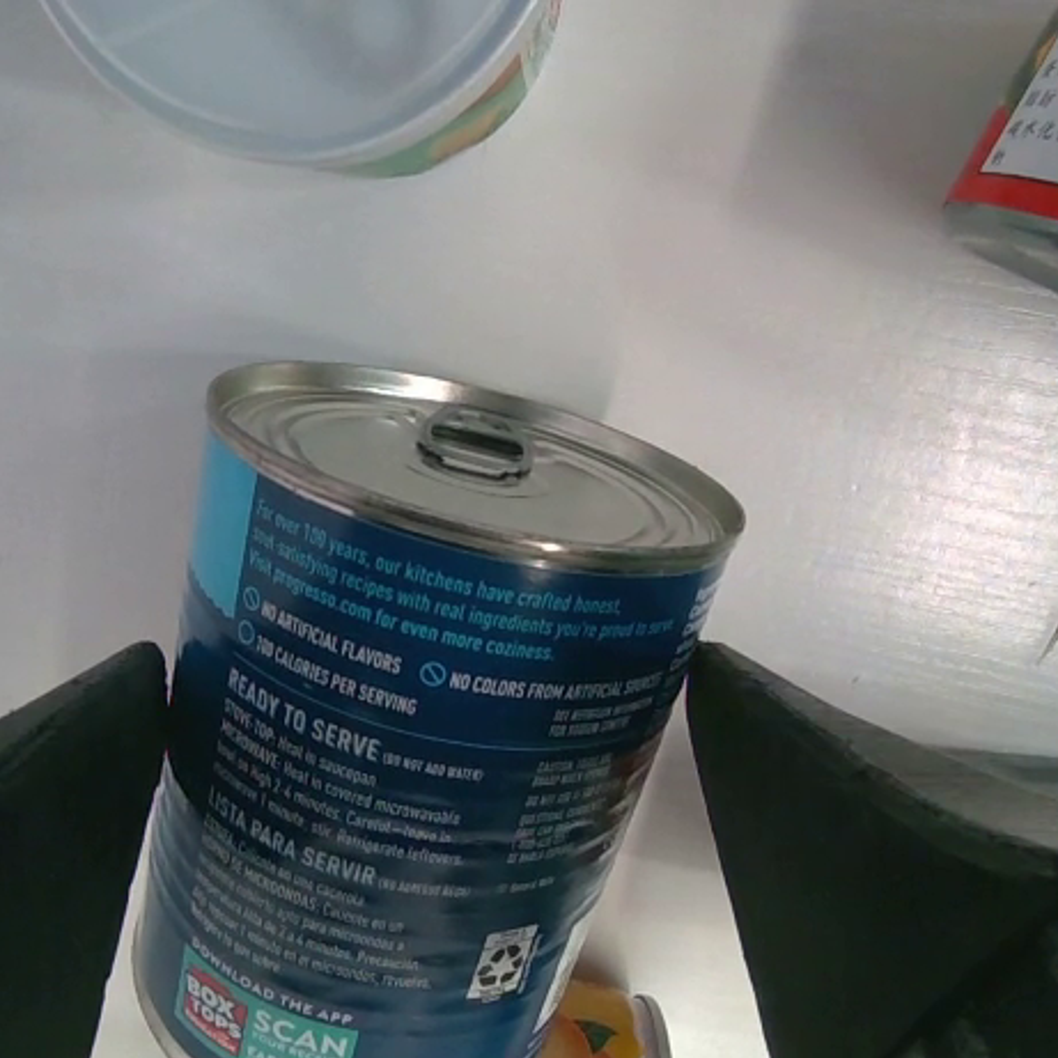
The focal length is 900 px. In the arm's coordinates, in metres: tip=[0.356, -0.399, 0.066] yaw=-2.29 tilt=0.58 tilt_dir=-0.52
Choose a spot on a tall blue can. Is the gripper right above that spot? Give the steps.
Tall blue can: pixel (432, 758)
Spot straight below the gripper: (425, 663)
Offset right in the image: about 0.007 m
Offset up in the image: about 0.005 m (as if seen from straight overhead; perspective puts the point's pixel below the landing spot)
Image right, in the arm's axes = (cos(yaw), sin(yaw)) = (cos(-2.29), sin(-2.29)) = (-0.659, -0.752)
Image up, in the arm's axes = (-sin(yaw), cos(yaw)) = (0.752, -0.659)
Move = offset right * image right + offset up * image up = 0.007 * (-0.659, -0.752) + 0.005 * (0.752, -0.659) = (-0.001, -0.009) m
Target = tip + move = (0.356, -0.399) + (-0.001, -0.009) = (0.355, -0.408) m
Length of the move = sqrt((-0.001)^2 + (-0.009)^2) = 0.009 m
Lined up (within 0.02 m)? 0.009 < 0.02, so yes
